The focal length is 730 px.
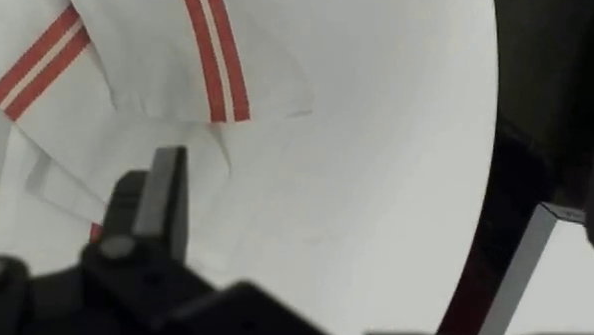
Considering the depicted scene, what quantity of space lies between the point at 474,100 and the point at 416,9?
84mm

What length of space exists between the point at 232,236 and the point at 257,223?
0.020m

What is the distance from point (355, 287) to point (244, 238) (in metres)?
0.101

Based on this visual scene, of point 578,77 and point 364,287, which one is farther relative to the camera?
point 578,77

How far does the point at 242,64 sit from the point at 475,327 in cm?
37.6

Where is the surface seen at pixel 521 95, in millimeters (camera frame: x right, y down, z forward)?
(423, -138, 1408)

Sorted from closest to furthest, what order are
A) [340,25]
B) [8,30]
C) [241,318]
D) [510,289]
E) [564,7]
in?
1. [241,318]
2. [8,30]
3. [340,25]
4. [510,289]
5. [564,7]

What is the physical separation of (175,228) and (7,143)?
37.0 centimetres

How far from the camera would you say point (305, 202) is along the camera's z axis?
0.536 meters

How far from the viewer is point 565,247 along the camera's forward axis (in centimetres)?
62.0

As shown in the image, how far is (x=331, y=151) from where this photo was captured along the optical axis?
20.65 inches

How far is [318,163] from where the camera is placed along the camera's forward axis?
0.525 m

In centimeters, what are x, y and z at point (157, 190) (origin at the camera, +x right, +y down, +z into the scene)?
(-2.6, 0.4, 13.7)

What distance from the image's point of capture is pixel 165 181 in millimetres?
140

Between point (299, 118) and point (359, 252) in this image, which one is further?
point (359, 252)

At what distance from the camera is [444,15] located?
504 mm

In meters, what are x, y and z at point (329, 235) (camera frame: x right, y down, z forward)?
(0.024, 0.049, 0.552)

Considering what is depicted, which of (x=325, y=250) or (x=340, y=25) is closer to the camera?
(x=340, y=25)

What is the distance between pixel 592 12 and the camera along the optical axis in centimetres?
135.9

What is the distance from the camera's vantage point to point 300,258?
0.554 m

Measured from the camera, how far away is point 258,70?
0.429 metres

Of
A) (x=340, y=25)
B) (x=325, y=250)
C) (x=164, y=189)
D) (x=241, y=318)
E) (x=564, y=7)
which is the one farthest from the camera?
(x=564, y=7)

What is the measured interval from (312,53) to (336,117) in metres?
0.051
